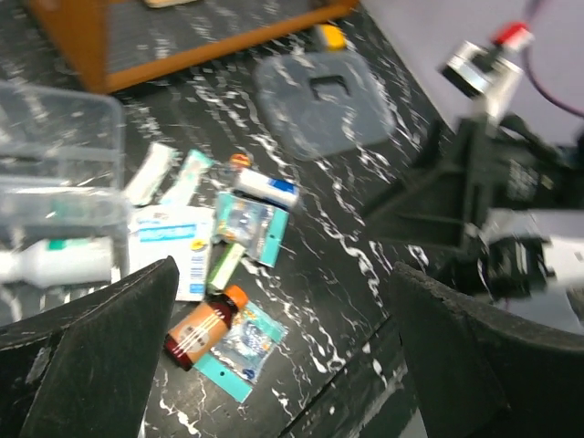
Operator: Which way would a fan aimed from the orange cap @ 234,292 at the small white bottle @ 49,264 push the air, left or right as seen by the camera?
Robot: left
Operator: Tallying items from right to left across the image, does the small white bottle @ 49,264 get tallied before the orange cap @ 234,292?
Robot: no
